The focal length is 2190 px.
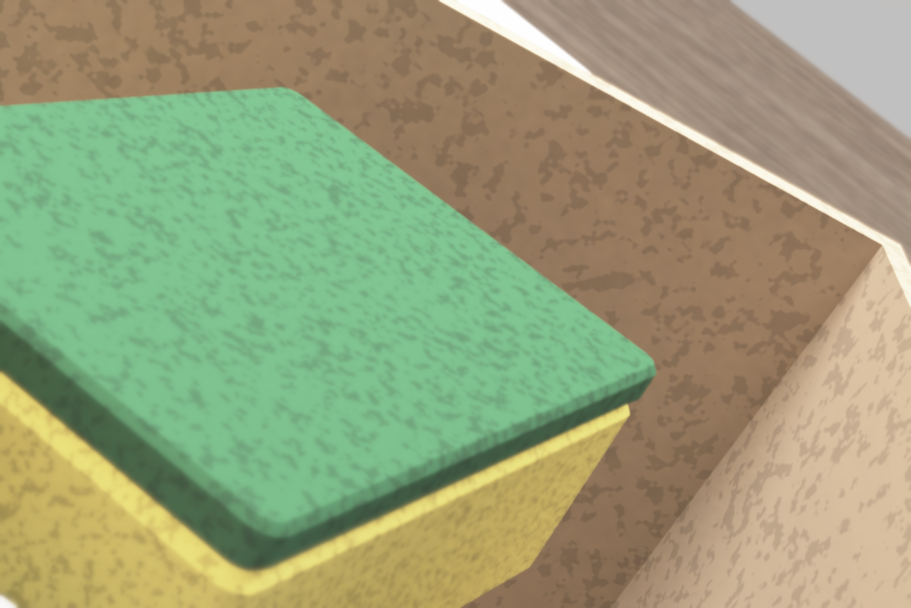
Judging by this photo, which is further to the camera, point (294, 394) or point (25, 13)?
point (25, 13)

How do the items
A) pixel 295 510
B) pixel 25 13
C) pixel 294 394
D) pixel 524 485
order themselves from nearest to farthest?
pixel 295 510
pixel 294 394
pixel 524 485
pixel 25 13

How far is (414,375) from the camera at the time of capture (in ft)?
0.820

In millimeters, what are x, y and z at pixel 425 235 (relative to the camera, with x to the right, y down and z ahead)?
(-4, -9, 292)

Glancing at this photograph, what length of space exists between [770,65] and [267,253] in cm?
438.8

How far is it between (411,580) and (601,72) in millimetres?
3657

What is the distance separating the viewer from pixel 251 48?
1.143 feet

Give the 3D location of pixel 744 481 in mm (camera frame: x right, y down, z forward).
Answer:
(49, 30, 373)

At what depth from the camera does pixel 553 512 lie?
296 millimetres

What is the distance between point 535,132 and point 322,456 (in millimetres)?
145

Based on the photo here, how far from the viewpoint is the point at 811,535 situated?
0.342 m

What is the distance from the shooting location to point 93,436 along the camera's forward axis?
20.9 cm

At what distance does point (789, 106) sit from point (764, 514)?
409.1 cm

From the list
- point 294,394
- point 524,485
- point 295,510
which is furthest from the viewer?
point 524,485

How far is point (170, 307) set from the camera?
232mm

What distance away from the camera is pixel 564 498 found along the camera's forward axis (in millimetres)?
297

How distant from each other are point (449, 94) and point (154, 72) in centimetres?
4.7

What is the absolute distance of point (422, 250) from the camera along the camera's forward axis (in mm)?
286

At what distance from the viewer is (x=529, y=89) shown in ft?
1.158

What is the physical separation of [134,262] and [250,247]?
23mm

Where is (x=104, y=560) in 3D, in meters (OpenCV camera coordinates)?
(-0.034, 0.025, 0.210)

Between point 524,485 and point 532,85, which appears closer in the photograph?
point 524,485
